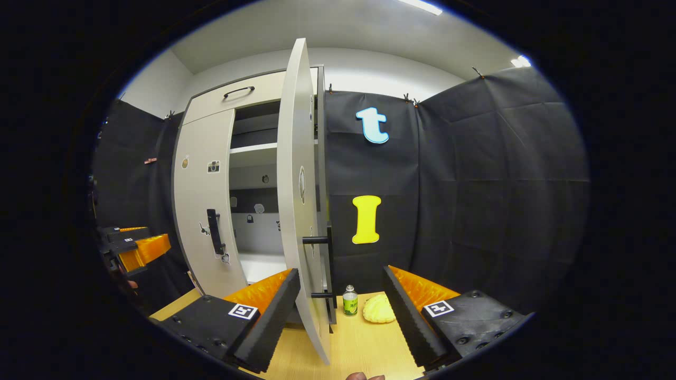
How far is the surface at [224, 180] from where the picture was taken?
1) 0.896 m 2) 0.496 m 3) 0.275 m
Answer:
3
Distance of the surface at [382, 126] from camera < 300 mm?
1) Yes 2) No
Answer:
2
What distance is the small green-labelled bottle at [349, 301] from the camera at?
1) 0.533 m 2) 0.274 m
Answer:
1
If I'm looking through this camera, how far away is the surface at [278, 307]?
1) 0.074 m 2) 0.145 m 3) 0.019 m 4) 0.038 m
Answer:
1
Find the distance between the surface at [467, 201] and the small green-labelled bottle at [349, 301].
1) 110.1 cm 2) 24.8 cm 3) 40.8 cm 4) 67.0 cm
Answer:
4
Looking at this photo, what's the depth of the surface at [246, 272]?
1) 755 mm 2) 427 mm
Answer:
2
